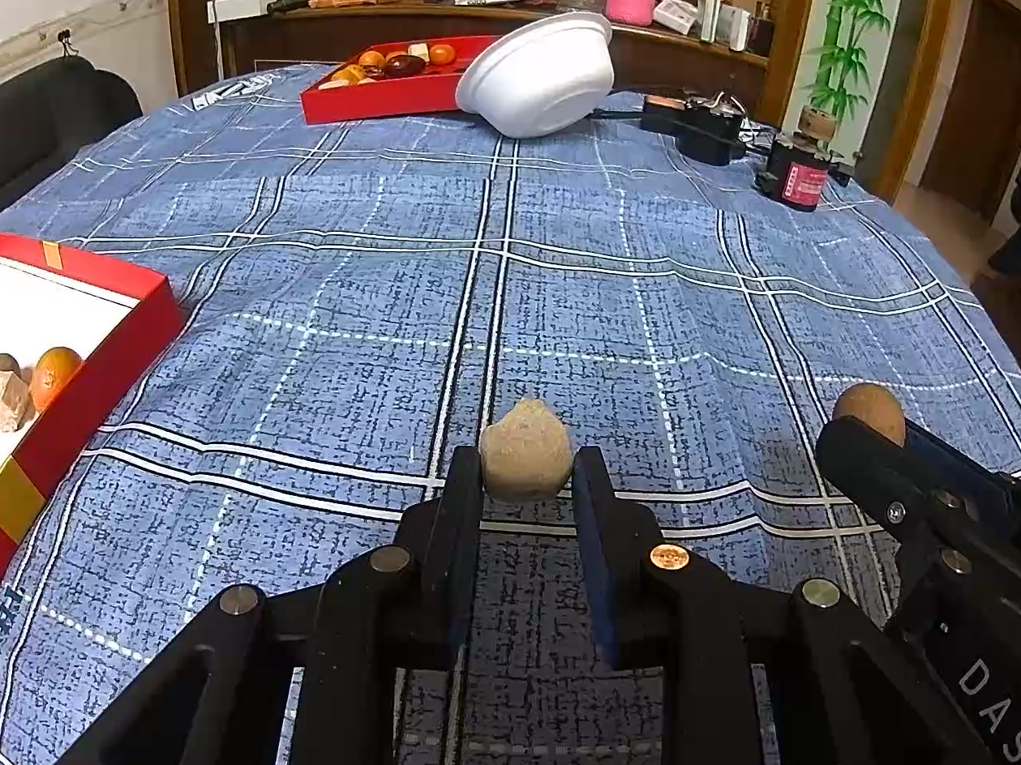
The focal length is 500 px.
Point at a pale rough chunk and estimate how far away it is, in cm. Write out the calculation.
Pixel: (524, 450)
Opposite edges: (518, 402), (532, 500)
Span in pixels = sqrt((532 - 518)**2 + (500 - 402)**2) = 99 px
Actual span ~ 2.5 cm
Distance from the camera = focal length * actual span / span in pixels = 500 * 2.5 / 99 = 12.6 cm
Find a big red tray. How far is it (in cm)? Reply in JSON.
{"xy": [141, 307], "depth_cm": 17.6}
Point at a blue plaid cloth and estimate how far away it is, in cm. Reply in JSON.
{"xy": [375, 285], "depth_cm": 23.8}
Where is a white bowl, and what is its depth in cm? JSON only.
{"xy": [542, 77], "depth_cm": 34.0}
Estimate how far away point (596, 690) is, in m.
0.111
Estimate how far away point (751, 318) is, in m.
0.249
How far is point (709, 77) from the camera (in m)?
0.668
